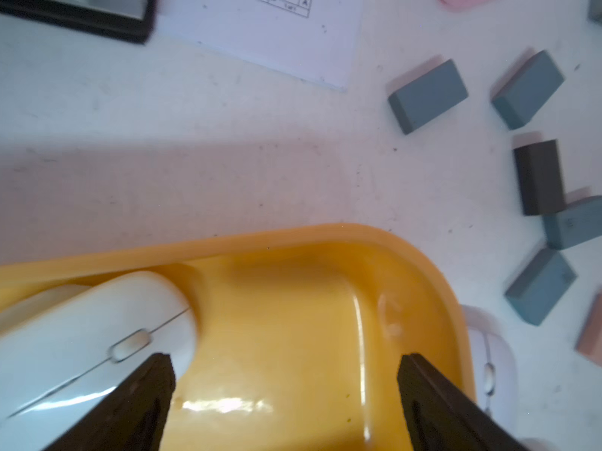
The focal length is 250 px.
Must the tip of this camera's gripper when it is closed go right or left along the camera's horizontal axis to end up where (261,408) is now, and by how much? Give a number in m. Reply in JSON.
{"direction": "left", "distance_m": 0.020}

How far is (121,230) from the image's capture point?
13.3 cm

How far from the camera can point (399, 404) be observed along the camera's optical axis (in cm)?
15.0

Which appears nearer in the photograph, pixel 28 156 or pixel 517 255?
pixel 28 156

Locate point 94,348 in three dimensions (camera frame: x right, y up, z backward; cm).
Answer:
(-9.1, -5.1, -10.7)

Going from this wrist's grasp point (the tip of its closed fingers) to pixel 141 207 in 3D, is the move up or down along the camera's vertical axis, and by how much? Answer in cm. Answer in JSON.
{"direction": "up", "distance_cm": 6.0}

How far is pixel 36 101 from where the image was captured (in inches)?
4.87

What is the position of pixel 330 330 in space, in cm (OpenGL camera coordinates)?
(1.8, -6.1, -15.8)

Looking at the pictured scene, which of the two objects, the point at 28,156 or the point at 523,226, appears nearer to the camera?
the point at 28,156

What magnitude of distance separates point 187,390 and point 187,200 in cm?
10.0

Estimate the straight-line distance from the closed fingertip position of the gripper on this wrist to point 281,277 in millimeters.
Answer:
61

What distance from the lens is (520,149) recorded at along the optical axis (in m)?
0.181

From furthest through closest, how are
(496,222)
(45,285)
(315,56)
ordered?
(496,222) → (315,56) → (45,285)

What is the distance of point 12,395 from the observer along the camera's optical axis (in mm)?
97

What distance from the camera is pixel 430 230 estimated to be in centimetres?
17.3

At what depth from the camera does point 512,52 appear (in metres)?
0.186

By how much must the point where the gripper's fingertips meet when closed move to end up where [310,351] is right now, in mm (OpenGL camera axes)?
(9, -21, -60)

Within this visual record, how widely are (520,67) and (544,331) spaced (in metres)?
0.179

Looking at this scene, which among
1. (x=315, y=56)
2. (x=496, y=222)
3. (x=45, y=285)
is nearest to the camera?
(x=45, y=285)

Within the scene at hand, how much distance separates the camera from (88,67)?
0.423ft

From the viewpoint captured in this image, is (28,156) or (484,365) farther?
(484,365)

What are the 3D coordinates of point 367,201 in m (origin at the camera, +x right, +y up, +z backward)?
(0.042, 0.014, -0.163)

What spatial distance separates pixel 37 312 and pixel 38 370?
1.29 inches

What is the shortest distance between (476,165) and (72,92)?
0.248 meters

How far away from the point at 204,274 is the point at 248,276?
0.025 m

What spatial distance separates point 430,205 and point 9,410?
233mm

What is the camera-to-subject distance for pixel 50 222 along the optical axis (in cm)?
12.5
